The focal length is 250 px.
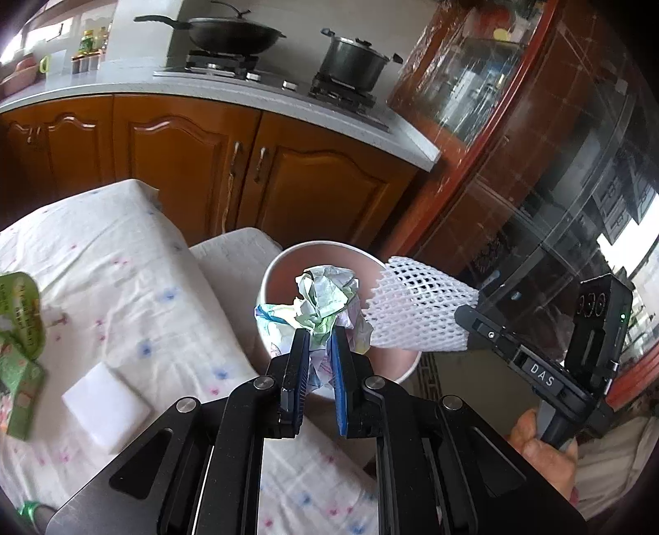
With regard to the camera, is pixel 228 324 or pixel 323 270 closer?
pixel 323 270

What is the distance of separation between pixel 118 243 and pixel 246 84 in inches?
20.34

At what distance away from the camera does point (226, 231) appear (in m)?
0.78

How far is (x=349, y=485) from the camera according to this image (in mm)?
161

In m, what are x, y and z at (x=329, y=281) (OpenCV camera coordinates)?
(0.006, 0.006, 0.139)

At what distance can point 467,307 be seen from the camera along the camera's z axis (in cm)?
17.9

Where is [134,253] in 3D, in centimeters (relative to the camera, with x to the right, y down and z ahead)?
(-20.3, -1.9, 23.0)

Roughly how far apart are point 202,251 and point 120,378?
42.5 centimetres

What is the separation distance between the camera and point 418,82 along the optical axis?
0.78 metres

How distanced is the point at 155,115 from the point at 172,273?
0.54 metres

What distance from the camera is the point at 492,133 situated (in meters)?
0.42

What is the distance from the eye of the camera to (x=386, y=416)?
0.06m

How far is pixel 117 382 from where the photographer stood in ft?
0.49

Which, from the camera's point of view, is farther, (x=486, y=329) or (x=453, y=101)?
(x=453, y=101)

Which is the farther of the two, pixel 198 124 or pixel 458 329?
pixel 198 124

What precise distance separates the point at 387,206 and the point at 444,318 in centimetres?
59.1

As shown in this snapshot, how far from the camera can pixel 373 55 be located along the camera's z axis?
22.07 inches
